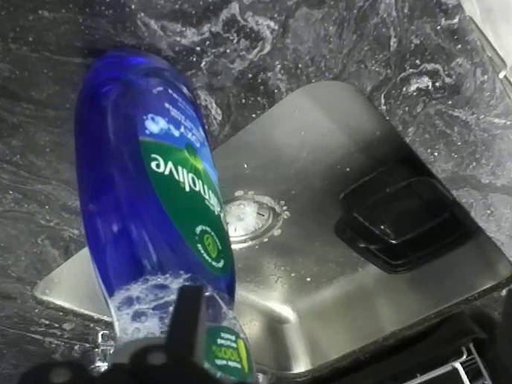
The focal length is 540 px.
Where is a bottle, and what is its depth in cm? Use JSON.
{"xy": [145, 184], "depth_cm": 27.4}
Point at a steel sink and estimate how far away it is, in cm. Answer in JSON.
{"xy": [315, 285], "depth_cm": 94.5}
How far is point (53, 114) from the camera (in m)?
0.377
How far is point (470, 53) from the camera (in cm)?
40.8
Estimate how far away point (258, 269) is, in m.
0.870
